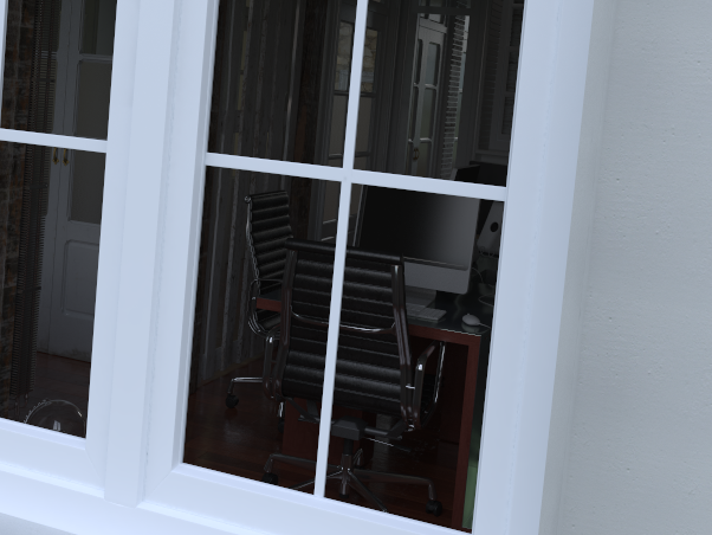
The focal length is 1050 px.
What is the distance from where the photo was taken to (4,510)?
2.03m

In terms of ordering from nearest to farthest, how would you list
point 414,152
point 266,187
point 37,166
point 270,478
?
point 37,166 → point 270,478 → point 266,187 → point 414,152

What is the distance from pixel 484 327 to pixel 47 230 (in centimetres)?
272

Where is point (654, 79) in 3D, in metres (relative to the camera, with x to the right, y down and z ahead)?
(0.47, -0.30, 1.66)

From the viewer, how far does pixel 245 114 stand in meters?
5.37

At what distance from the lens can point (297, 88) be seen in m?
5.95

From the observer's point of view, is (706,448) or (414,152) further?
(414,152)

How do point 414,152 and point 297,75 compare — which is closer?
point 297,75

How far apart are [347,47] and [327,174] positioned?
5047 mm

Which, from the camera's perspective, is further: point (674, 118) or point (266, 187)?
point (266, 187)

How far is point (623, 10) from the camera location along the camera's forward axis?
1656 mm

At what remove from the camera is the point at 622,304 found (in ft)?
5.64

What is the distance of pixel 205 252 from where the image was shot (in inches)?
200

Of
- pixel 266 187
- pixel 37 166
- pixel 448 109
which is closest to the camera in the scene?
pixel 37 166

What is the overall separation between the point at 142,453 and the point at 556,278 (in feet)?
2.68

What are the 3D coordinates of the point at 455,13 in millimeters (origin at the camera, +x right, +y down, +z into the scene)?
(704, -1779, 7260)

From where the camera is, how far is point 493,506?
1.71m

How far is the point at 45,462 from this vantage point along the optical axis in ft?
6.58

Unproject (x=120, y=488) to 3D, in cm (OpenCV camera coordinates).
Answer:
(-43, 40, 193)

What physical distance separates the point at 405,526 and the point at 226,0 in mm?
3617

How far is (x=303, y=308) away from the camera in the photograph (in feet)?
12.1

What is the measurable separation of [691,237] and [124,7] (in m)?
1.04

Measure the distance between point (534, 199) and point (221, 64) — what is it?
3.56m
